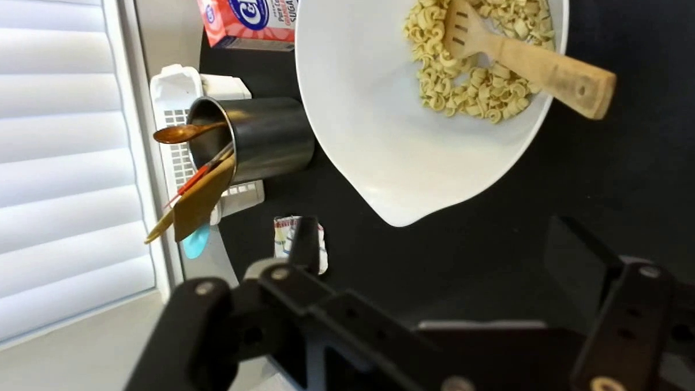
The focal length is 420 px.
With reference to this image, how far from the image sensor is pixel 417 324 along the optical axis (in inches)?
25.05

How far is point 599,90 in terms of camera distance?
8.99 inches

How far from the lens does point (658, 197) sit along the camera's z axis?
39.3cm

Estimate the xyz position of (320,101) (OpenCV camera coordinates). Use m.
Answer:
(-0.031, -0.105, 0.474)

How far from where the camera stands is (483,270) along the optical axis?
537mm

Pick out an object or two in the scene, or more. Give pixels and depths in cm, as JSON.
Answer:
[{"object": "wooden spoon", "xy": [554, 72], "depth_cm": 26.4}]

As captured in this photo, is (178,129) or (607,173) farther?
(178,129)

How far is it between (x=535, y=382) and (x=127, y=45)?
99.1 cm

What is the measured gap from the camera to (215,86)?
29.36 inches

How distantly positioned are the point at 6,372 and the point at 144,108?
556 mm

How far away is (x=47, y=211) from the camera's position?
0.818 meters

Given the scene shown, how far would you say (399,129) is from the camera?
50.8 centimetres

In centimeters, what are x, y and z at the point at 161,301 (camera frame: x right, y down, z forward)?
(-42.9, 24.4, 98.8)

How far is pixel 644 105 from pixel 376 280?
43.0 centimetres

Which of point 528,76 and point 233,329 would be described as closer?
point 233,329

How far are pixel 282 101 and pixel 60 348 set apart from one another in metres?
0.667

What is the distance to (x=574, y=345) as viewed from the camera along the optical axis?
0.089 m

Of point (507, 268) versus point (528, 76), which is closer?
point (528, 76)
